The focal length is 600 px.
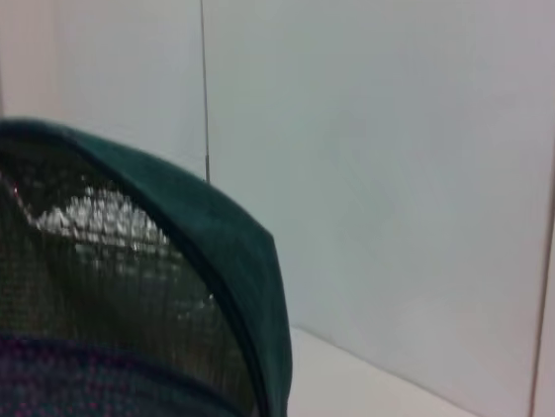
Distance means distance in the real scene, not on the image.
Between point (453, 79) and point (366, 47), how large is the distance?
73 millimetres

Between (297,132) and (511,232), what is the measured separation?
19.3cm

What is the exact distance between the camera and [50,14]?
2.692ft

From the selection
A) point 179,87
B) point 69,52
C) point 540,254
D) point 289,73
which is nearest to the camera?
point 540,254

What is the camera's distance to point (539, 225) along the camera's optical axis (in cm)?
35.4

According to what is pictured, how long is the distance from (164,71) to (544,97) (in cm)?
40.3

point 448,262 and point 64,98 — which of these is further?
point 64,98

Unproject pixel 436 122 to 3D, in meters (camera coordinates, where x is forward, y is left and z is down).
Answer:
(0.389, -0.103, -0.056)

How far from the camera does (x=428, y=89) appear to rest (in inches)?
15.28

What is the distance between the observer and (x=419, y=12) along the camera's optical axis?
380mm

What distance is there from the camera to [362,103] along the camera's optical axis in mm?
432

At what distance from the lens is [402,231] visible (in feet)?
1.420

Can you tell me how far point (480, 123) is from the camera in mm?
366

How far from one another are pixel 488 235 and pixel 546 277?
42 mm

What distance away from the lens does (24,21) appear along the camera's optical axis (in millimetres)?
900

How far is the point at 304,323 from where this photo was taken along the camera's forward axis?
21.57 inches

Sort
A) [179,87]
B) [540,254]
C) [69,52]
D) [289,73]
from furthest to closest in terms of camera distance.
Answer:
[69,52]
[179,87]
[289,73]
[540,254]

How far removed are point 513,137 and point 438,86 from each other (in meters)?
0.058

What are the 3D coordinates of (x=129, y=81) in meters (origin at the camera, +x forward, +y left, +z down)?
(0.691, 0.171, -0.146)

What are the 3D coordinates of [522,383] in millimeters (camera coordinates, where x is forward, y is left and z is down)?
(390, -157, 112)

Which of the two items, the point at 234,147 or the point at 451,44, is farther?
the point at 234,147

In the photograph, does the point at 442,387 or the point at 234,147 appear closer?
the point at 442,387
